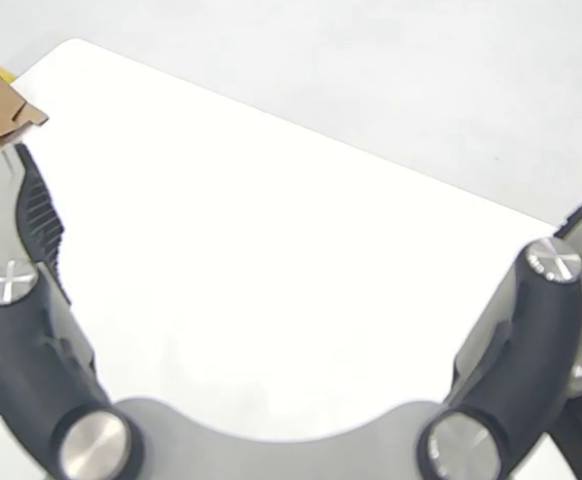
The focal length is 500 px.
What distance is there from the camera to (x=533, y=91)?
1171 mm

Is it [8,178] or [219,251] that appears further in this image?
[219,251]

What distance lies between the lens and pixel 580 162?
1030 millimetres

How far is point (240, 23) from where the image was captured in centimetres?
180.6

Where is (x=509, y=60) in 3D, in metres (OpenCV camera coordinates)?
(0.603, -0.484, 1.250)

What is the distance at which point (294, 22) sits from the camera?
5.548ft

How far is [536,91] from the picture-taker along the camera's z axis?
45.92 inches

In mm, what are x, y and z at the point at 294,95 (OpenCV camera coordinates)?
(3, -447, 1471)

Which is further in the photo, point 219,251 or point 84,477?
point 219,251

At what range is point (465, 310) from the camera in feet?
1.10

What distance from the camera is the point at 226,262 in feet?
1.40

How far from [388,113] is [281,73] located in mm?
446

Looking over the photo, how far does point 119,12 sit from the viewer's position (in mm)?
2185

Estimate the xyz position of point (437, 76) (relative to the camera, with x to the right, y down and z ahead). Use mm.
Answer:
(412, -455, 1310)

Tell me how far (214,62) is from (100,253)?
1391 millimetres

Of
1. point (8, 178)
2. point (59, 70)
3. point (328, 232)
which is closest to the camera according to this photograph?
point (8, 178)

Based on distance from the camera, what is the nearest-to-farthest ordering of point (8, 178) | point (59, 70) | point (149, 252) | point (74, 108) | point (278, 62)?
point (8, 178) → point (149, 252) → point (74, 108) → point (59, 70) → point (278, 62)

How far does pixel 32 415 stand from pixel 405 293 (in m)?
0.31

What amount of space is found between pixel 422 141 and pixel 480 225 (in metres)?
0.91

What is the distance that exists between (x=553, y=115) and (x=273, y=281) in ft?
3.32

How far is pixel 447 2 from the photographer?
146.9 centimetres

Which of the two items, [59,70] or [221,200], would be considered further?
[59,70]

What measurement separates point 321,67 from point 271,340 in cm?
129.6
